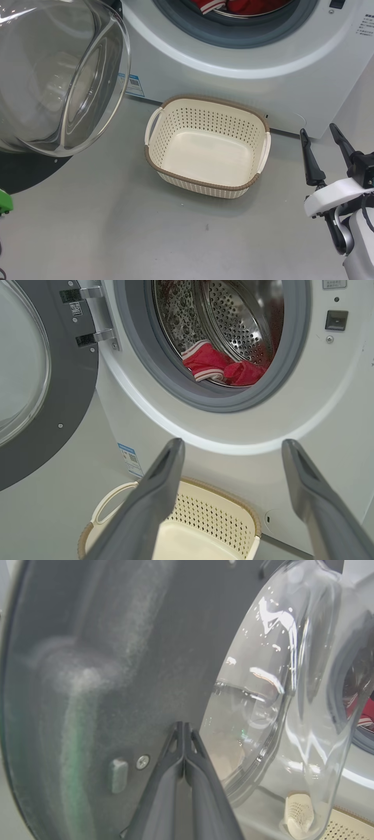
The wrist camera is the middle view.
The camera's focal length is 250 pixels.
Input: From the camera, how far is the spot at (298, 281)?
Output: The range from the camera to the spot at (298, 281) is 26.8 centimetres.
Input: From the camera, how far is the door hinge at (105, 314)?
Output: The range from the camera to the door hinge at (105, 314) is 47.6 centimetres.
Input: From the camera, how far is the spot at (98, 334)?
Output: The range from the camera to the spot at (98, 334) is 47.6 centimetres.
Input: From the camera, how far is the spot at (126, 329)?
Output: The range from the camera to the spot at (126, 329) is 46.8 centimetres.
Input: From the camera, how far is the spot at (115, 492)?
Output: The range from the camera to the spot at (115, 492) is 49.3 centimetres.
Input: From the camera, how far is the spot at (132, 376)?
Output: The range from the camera to the spot at (132, 376) is 52.4 centimetres.
